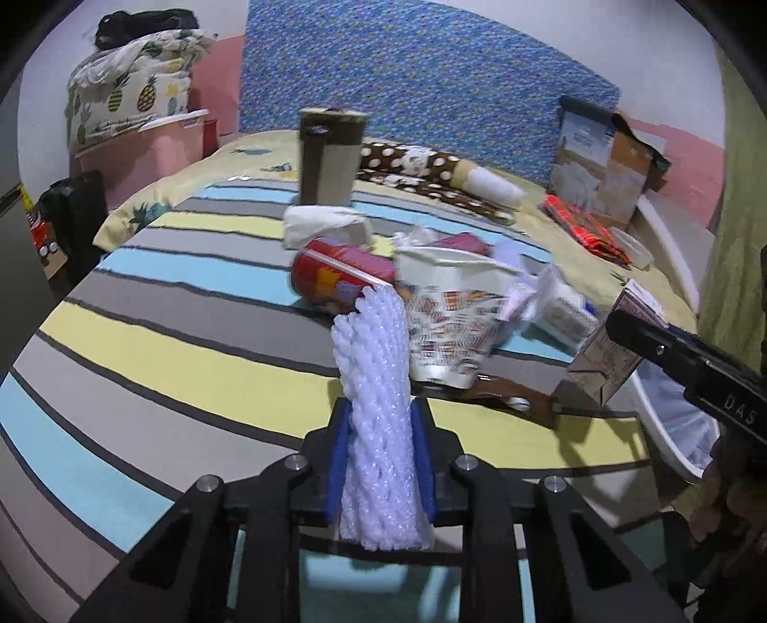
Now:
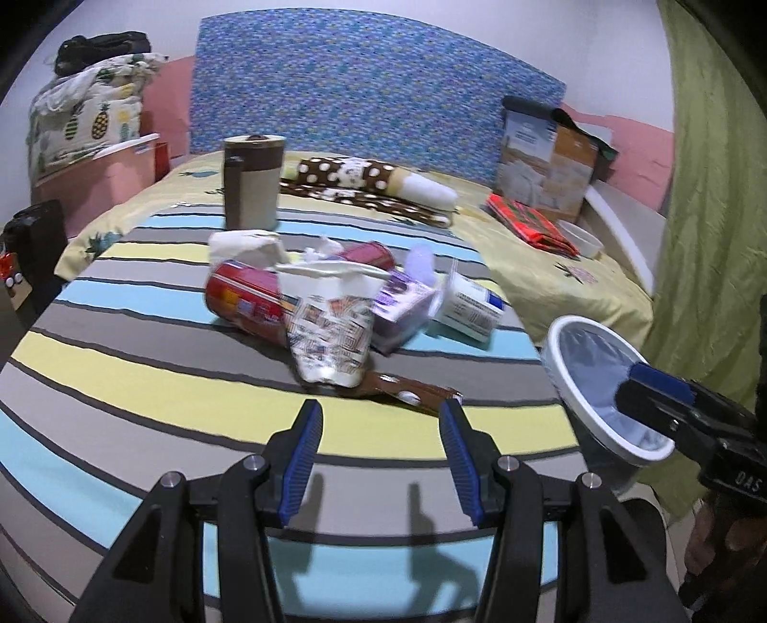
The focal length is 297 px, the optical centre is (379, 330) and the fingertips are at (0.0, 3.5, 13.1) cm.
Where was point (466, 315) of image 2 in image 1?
[562, 320]
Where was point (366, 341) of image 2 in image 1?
[491, 341]
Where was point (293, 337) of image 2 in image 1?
[410, 330]
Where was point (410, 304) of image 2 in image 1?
[516, 303]
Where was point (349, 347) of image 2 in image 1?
[469, 345]
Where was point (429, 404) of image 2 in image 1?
[537, 411]
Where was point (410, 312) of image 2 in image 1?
[515, 312]
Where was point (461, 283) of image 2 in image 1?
[560, 286]
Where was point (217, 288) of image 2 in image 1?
[310, 267]
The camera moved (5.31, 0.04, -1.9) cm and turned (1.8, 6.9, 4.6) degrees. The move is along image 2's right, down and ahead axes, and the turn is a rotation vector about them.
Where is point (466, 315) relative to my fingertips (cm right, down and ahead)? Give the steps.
Match in image 1: (562, 320)
Lens distortion: too large to triangulate
Estimated depth ≈ 25.8 cm
Right of the camera ≈ 7.9 cm
Down from the camera ≈ -1.4 cm
From the fingertips = (right, down, depth) - fingertips = (7.9, -1.4, 25.8) - (0.0, 3.5, 13.1) = (7.9, -4.9, 12.7) cm
Between the fingers? no
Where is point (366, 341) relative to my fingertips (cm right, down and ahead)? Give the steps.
Match in image 1: (491, 341)
Lens distortion: small
Corrected for the turn = (491, 341) rotated by (-1.8, -6.9, -4.6) degrees = (453, 342)
Disparity in x = 453 - 366 = 87 px
Pixels from centre = 453 - 379 = 74 px
Depth = (focal length * move right - pixels from centre * move ahead) / disparity = (297 * 5.31 - 74 * (-1.9)) / 87 = (1577.07 - (-140.6)) / 87 = 1717.67 / 87 = 19.7 cm
Right of the camera = (x - centre x) * depth / focal length = (366 - 379) * 19.7 / 297 = -0.9 cm
Down from the camera = (y - centre y) * depth / focal length = (341 - 330) * 19.7 / 297 = 0.7 cm
From the fingertips = (right, down, depth) - fingertips = (-0.9, 0.7, 19.7) - (0.0, 3.5, 13.1) = (-0.9, -2.8, 6.6) cm
Between the fingers? no
